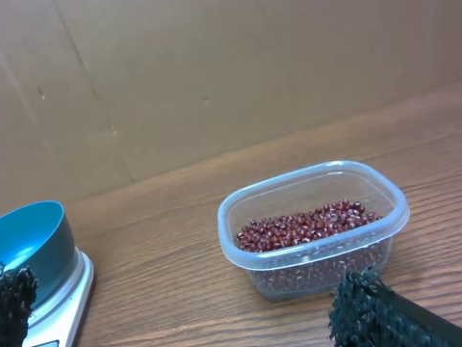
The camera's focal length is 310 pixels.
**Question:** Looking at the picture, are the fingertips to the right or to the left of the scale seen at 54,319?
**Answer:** Right

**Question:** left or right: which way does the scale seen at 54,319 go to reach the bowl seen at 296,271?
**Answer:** Right

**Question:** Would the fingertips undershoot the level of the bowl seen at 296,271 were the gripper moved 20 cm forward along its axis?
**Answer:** No

